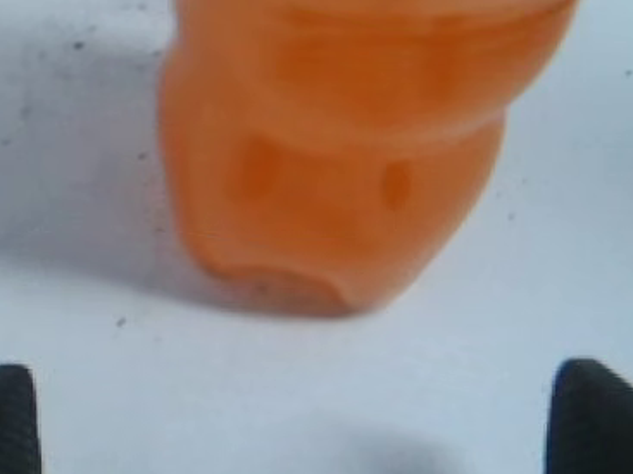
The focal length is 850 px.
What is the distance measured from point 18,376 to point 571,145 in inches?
4.62

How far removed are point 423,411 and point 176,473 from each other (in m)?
0.041

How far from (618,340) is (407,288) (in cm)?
3.7

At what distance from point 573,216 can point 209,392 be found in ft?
0.257

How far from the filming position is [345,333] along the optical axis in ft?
0.479

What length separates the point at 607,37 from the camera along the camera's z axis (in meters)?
0.193

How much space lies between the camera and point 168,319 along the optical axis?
142 millimetres

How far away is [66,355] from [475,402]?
0.067 m

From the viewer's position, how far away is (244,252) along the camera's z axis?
0.145 m

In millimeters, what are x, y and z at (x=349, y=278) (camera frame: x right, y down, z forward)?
(6, 7, 147)

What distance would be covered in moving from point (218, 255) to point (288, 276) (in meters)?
0.013

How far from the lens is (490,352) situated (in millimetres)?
149

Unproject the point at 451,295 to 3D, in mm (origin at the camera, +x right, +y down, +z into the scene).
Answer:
(24, 10, 153)

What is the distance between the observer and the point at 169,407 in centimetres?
13.5

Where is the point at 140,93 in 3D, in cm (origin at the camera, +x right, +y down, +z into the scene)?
(-3.5, -2.8, 16.4)

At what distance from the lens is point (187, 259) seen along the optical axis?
148mm

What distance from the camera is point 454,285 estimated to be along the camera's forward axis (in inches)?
6.08

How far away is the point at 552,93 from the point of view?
7.15 inches
